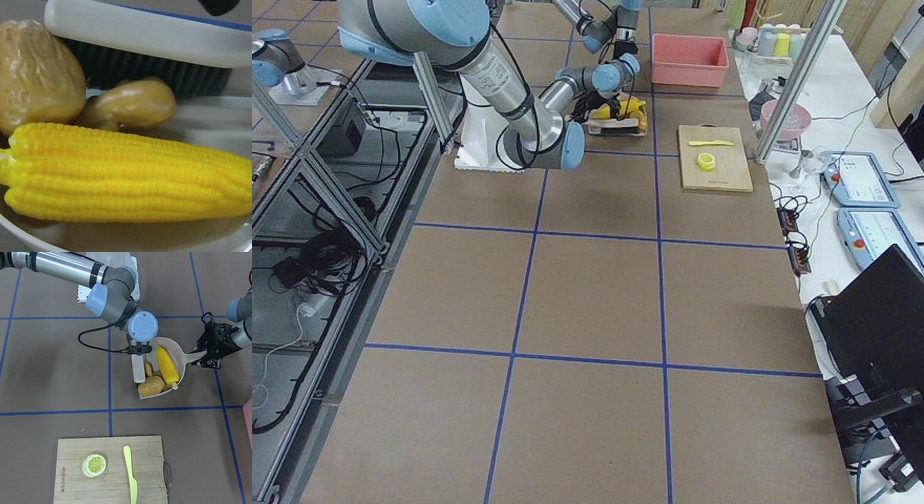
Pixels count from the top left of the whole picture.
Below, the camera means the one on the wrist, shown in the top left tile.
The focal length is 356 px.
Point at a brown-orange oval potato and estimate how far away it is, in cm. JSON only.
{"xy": [29, 76], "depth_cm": 18.5}
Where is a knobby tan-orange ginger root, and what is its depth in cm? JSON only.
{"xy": [129, 104], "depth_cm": 22.1}
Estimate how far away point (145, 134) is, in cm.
25.6
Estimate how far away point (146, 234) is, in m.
0.23
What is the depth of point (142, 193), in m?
0.19
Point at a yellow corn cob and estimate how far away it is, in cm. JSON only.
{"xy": [129, 175], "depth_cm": 18.9}
